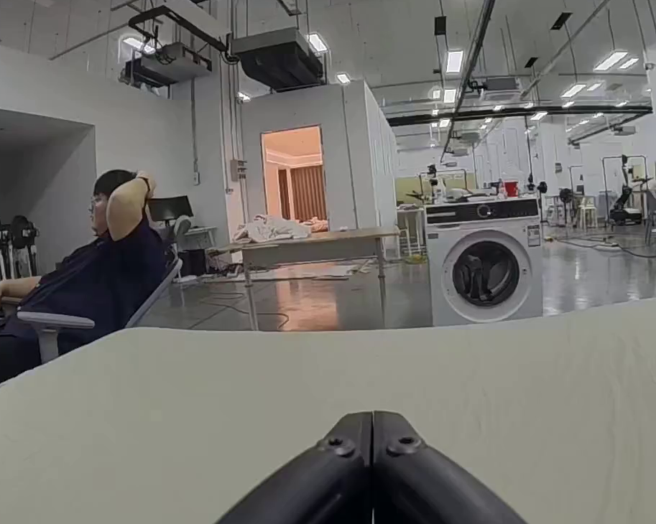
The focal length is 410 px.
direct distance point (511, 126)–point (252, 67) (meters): 5.02
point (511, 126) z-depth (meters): 7.17
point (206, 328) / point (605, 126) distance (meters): 7.81
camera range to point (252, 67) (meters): 5.77
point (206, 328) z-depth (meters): 3.29
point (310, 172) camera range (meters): 7.26
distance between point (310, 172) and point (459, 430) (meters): 7.04
